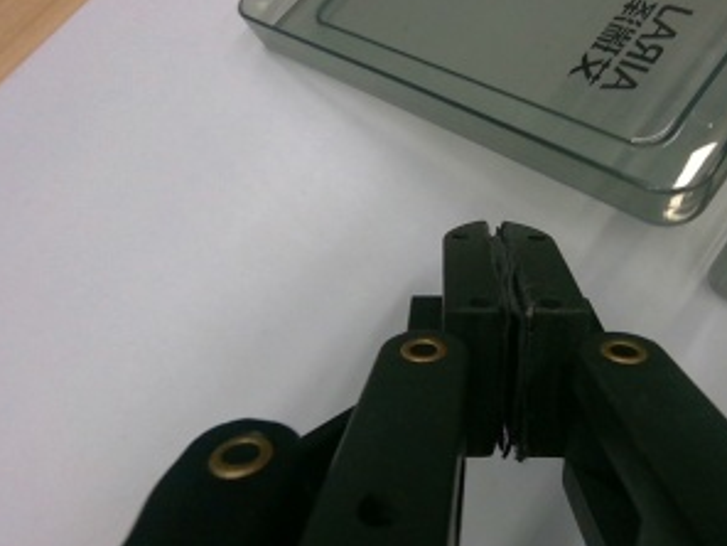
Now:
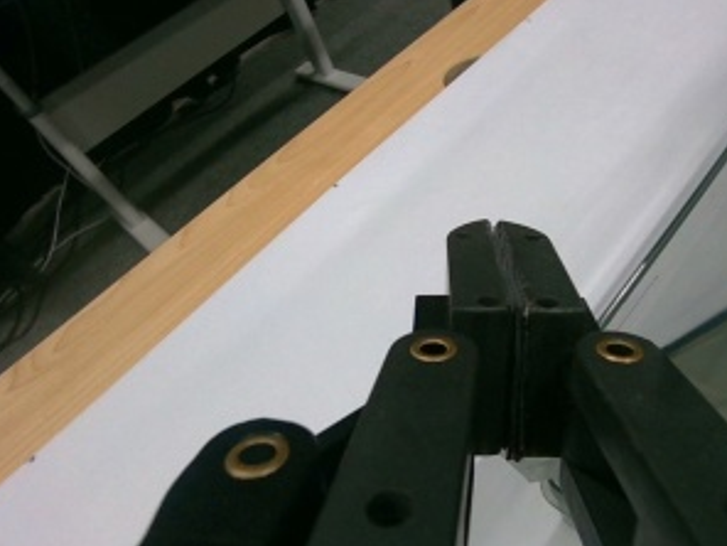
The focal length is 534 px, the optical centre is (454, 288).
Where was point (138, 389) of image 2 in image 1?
[10, 120]
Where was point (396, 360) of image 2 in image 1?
on the gripper
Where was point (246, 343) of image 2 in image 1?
[173, 47]
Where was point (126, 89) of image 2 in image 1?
out of view
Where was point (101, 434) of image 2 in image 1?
out of view
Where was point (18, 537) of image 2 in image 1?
out of view
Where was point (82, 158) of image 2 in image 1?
out of view
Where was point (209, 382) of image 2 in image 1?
[121, 105]
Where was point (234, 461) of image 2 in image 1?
on the gripper
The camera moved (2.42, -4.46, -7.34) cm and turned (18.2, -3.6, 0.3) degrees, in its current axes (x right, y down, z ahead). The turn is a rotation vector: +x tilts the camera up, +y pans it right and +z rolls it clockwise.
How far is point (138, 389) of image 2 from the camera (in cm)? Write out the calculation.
Same point in image 1: (10, 120)
Lens distortion: small
With the camera's turn undone = (10, 120) rotated by (-18.2, 3.6, -0.3) degrees = (81, 300)
Shift in y = 300 - 389 = -89 px
Pixels from centre = 300 - 288 = 12 px
Depth = (focal length × move down - pixels from centre × move ahead) / shift = (534 × (-4.46) - 12 × (-7.34)) / (-89) = (-2381.64 - (-88.08)) / (-89) = -2293.56 / (-89) = 25.8 cm
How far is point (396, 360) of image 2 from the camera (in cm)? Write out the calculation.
Same point in image 1: it moves with the camera, so can't triangulate
Depth by eye ≈ 7.5 cm
